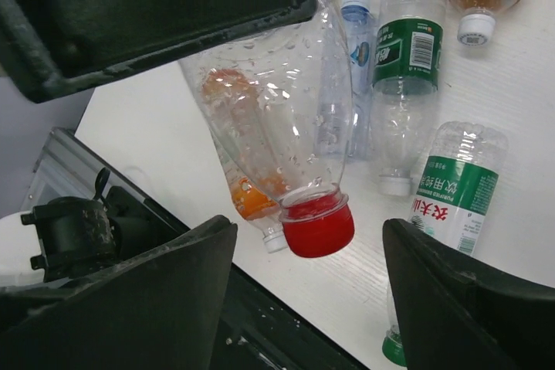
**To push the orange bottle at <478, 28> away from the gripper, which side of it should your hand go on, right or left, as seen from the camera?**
Left.

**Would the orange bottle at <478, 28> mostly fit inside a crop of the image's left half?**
No.

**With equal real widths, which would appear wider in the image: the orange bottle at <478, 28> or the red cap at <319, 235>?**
The red cap.

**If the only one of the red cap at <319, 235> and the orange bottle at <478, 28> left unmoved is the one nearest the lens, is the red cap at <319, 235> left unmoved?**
Yes.

